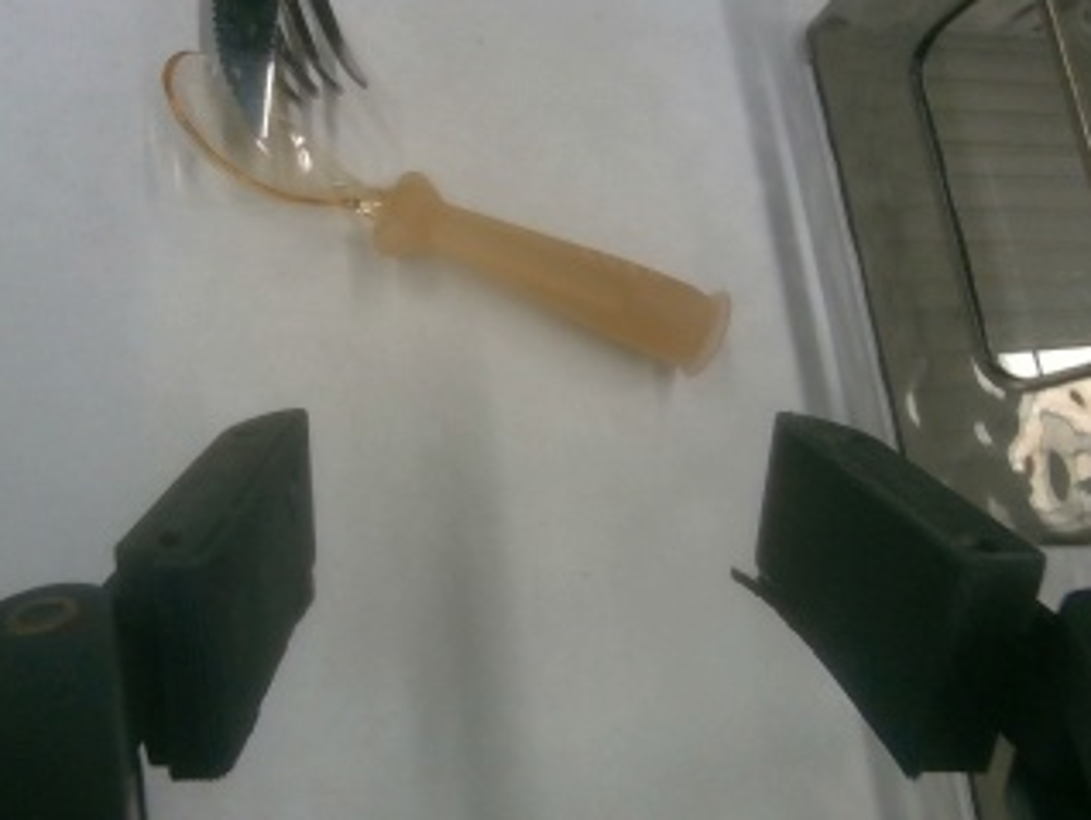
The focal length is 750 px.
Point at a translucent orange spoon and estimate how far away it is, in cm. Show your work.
Position in the image: (639, 307)
Opposite edges: (170, 98), (719, 349)
Apparent size = sqrt((719 - 170)^2 + (349 - 98)^2) = 604 px
Actual size ≈ 13.7 cm
Depth = focal length * actual size / apparent size = 750 * 13.7 / 604 = 17.0 cm
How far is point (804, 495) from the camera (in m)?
0.09
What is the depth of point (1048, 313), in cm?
20.7
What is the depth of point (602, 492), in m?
0.17
